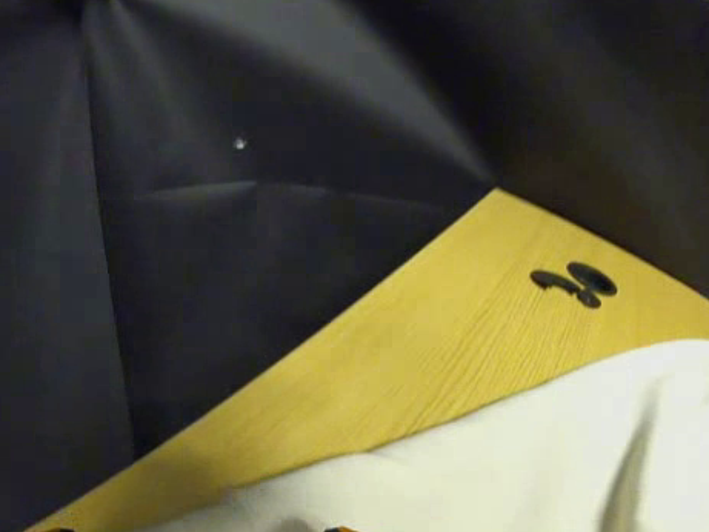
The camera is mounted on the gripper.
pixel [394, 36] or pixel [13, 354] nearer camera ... pixel [13, 354]
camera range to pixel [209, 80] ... 47.0 centimeters
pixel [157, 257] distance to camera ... 50.1 centimeters
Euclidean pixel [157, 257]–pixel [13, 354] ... 19.8 centimeters
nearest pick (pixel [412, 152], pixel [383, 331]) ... pixel [383, 331]
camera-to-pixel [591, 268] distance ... 45.8 centimeters
